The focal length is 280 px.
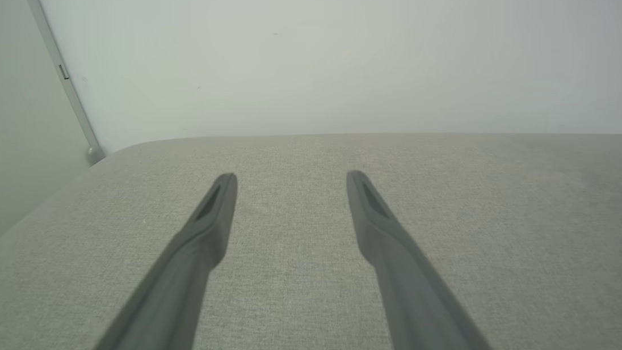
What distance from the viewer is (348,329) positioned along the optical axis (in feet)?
0.687

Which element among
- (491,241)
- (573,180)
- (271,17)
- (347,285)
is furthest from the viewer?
(271,17)

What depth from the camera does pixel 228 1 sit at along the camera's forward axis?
582mm

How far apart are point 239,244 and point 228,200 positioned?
0.195 m

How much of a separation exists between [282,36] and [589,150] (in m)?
0.601

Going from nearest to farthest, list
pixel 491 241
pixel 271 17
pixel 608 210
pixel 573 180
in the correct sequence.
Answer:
pixel 491 241, pixel 608 210, pixel 573 180, pixel 271 17

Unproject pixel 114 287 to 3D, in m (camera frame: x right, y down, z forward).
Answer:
(-0.172, 0.099, 0.240)

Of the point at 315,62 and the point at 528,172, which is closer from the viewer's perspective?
the point at 528,172

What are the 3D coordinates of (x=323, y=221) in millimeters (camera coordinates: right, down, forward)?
(14, 49, 298)

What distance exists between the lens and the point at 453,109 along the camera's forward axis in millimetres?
675

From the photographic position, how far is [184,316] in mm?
64

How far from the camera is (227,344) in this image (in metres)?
0.203

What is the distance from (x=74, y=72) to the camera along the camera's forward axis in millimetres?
683

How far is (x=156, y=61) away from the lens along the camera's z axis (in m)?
0.659

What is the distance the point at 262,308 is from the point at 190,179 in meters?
0.224

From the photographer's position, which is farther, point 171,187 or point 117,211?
point 171,187

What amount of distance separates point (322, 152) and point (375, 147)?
8.7 cm

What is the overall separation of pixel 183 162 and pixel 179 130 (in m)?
0.385

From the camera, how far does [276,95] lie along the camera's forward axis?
0.687 meters

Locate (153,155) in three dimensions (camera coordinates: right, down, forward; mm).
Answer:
(-268, -34, 465)

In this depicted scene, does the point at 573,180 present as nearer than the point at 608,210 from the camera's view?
No

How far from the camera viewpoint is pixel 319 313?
0.219 metres

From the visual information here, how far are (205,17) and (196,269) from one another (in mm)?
683
